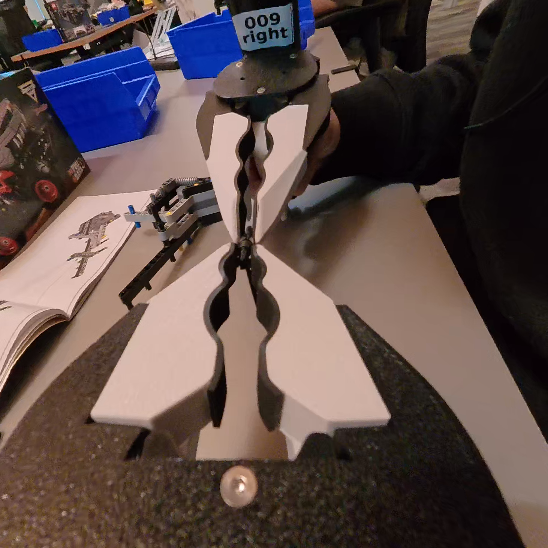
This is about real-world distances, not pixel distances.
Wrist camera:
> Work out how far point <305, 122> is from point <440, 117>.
16.6 centimetres.
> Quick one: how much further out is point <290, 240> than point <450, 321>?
7.3 centimetres.
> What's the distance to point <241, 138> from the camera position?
19.4 centimetres.
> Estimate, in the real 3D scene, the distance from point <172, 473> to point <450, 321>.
20.2 centimetres.
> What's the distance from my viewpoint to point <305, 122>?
19.3 centimetres.
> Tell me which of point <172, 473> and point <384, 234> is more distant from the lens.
Point <384, 234>.
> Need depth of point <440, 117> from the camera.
29.1 centimetres.
